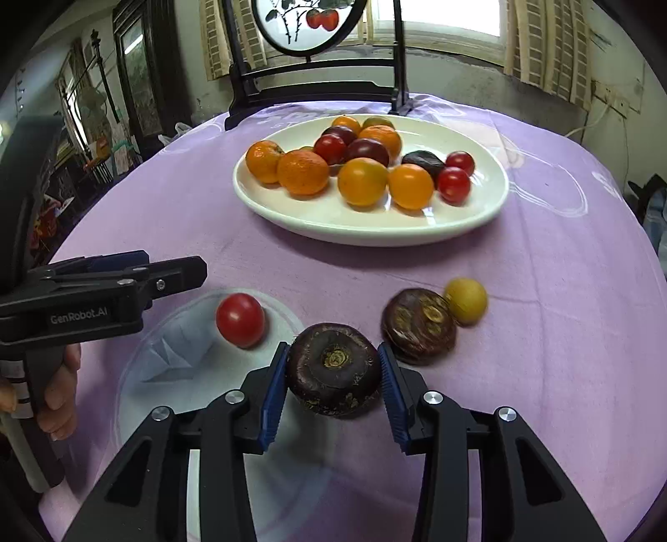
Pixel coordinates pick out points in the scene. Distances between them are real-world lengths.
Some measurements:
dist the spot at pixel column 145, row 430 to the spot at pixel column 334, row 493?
Just about 3.4 inches.
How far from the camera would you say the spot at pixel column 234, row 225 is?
It's about 8.3 inches away.
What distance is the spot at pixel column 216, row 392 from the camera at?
4.9 inches.
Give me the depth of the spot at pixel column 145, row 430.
I'd say 2.0 inches.
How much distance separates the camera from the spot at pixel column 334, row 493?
Roughly 3.5 inches.
